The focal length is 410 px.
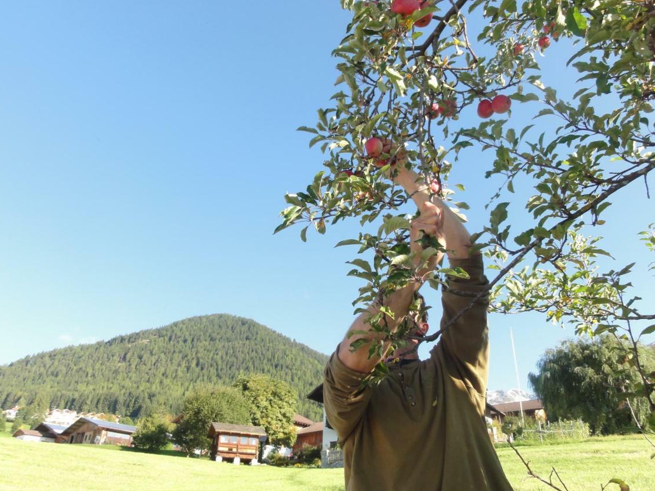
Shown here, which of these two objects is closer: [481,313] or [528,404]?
[481,313]

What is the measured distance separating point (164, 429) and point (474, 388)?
39.7 m

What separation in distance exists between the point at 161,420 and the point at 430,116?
40588 millimetres

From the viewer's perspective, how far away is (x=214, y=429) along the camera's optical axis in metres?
36.2

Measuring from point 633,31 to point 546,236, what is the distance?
2.04ft

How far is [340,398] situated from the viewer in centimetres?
156

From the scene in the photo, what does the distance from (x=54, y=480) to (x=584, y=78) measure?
1721 cm

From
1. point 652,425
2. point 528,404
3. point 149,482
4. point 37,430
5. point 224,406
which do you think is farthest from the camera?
point 37,430

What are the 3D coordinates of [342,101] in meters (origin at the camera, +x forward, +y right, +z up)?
(1.64, 0.06, 0.57)

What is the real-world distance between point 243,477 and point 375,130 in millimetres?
18755

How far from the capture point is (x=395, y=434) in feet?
5.54

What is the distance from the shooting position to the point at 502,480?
5.20 feet

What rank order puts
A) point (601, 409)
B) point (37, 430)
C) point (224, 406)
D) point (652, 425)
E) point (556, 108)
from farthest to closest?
point (37, 430) → point (224, 406) → point (601, 409) → point (556, 108) → point (652, 425)

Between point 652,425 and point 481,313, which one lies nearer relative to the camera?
point 652,425

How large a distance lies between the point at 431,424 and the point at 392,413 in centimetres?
16

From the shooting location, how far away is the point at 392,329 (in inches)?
51.5

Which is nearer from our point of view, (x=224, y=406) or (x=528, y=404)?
(x=224, y=406)

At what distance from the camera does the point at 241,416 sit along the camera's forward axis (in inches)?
1578

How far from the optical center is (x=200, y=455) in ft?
118

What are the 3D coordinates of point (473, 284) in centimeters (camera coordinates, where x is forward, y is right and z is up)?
(162, 58, -15)

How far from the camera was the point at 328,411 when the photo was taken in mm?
1716

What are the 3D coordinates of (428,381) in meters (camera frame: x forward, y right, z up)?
(1.81, 0.45, -0.60)

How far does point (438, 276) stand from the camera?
1169 mm
